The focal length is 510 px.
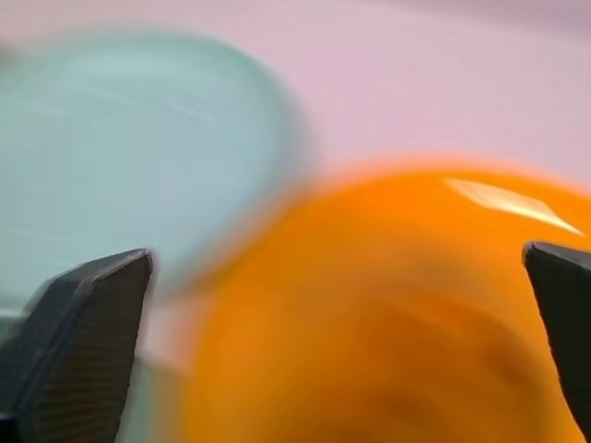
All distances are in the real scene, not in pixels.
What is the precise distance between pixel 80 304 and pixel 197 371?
0.113m

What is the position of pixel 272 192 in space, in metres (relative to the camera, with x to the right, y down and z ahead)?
(-0.011, -0.013, 0.230)

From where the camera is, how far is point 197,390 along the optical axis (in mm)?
170

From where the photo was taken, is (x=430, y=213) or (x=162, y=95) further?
(x=162, y=95)

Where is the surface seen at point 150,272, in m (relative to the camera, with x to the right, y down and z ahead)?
(-0.028, 0.010, 0.099)

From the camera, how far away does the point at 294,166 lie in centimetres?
24.1

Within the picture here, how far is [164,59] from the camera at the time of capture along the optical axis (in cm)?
30.7

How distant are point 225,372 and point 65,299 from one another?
110 mm

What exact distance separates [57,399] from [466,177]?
0.194 meters

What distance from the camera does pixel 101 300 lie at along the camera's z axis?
0.246ft

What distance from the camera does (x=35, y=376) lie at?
0.059 metres

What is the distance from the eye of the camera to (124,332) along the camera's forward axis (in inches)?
3.27

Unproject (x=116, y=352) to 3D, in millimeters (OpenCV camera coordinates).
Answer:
(-28, 21, 79)

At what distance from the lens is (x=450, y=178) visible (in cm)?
22.1

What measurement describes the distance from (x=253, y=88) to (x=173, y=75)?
0.053 metres

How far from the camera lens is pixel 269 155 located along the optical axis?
9.87 inches

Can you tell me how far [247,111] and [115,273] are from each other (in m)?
0.207

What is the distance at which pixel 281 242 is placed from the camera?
0.676 ft

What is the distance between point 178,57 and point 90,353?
0.881 ft
